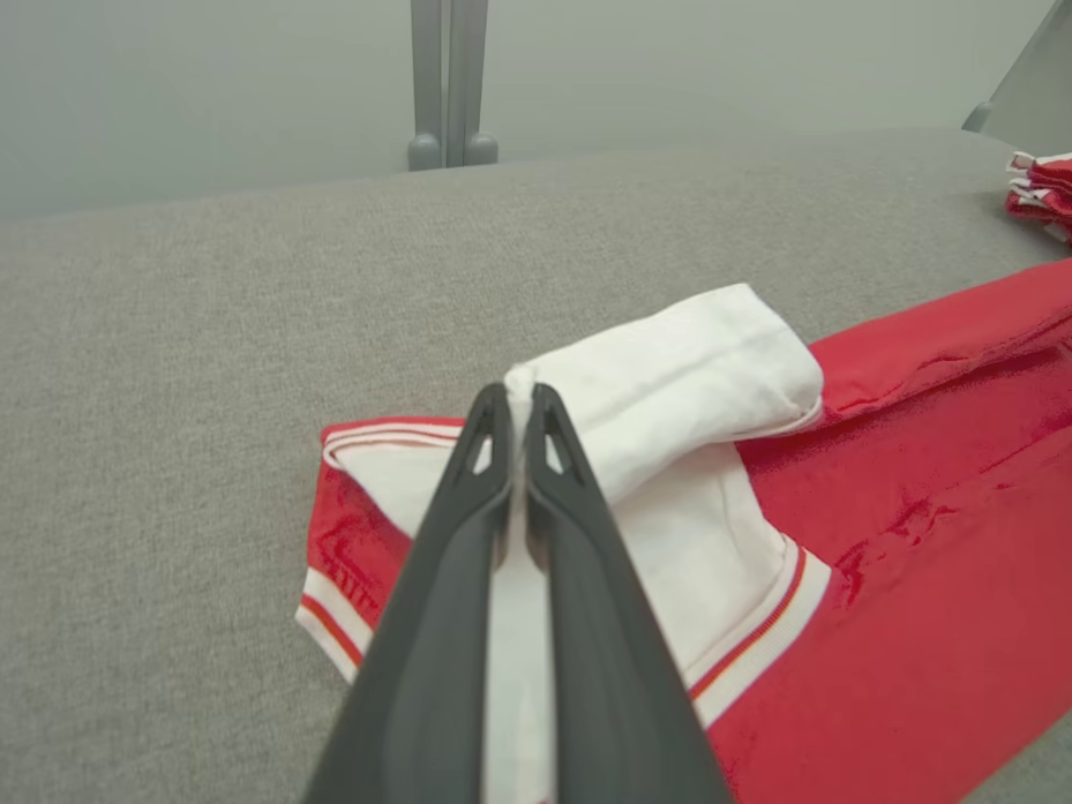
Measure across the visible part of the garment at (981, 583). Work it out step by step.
Actual size ≈ 16.4 cm
Edges: (893, 315), (1032, 737)
Size in pixels = sqrt((1032 - 893)^2 + (737 - 315)^2) = 444 px
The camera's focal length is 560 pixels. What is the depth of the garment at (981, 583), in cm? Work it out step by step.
Distance from the camera = focal length * actual size / size in pixels = 560 * 16.4 / 444 = 20.7 cm
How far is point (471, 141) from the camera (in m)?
0.685
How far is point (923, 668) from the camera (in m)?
0.189
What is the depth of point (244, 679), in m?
0.173
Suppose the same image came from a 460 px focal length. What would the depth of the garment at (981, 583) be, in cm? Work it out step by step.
Distance from the camera = focal length * actual size / size in pixels = 460 * 16.4 / 444 = 17.0 cm
